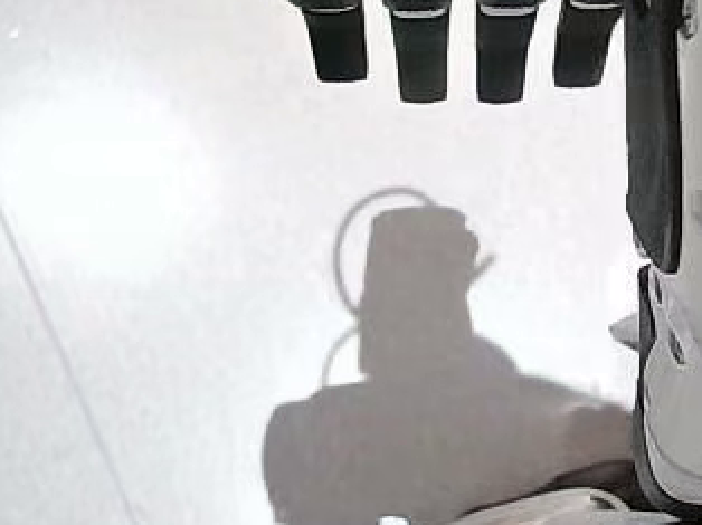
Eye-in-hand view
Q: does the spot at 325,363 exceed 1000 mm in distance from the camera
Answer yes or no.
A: no
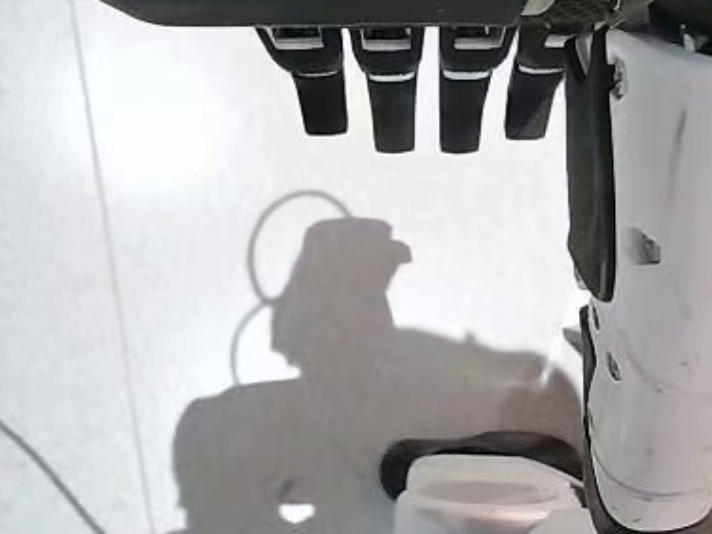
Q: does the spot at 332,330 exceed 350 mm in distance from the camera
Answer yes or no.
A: yes
